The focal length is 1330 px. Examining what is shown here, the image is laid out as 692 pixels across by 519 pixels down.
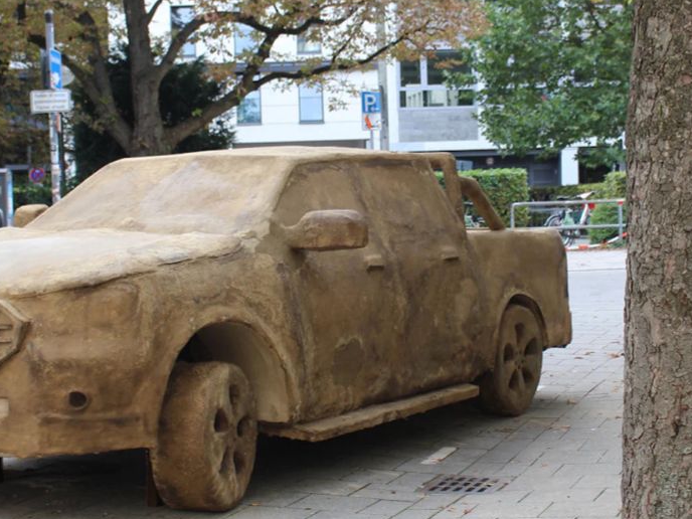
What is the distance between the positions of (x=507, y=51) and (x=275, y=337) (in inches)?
1312

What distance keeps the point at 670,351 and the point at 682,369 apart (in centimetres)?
6

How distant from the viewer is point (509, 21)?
38.2 metres

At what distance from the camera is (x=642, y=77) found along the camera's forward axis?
12.8 ft

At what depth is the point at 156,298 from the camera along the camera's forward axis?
222 inches

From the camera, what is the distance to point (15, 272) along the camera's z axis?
18.5 feet

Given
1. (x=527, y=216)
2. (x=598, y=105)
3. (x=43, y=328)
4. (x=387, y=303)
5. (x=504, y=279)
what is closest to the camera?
(x=43, y=328)

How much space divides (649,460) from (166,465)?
2495 mm

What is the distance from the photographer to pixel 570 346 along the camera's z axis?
40.2 feet

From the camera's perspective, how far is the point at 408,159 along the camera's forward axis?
789 centimetres

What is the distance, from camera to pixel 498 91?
3969 cm

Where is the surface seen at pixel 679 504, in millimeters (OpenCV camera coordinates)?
(965, 709, 3896)

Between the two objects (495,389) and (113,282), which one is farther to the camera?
(495,389)

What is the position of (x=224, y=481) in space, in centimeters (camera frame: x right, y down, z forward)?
(-54, 99, 592)

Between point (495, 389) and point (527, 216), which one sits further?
point (527, 216)

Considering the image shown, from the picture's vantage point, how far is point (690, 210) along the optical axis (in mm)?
3801

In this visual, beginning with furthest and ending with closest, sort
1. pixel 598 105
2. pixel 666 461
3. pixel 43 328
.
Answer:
pixel 598 105
pixel 43 328
pixel 666 461

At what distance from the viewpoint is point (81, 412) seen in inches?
218

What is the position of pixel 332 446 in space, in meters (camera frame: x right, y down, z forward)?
(-0.08, 1.08, 7.68)

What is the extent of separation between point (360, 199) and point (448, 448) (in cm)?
152

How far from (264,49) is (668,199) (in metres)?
18.8

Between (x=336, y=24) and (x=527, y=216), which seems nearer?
(x=336, y=24)

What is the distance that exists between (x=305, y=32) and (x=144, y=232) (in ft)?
54.8
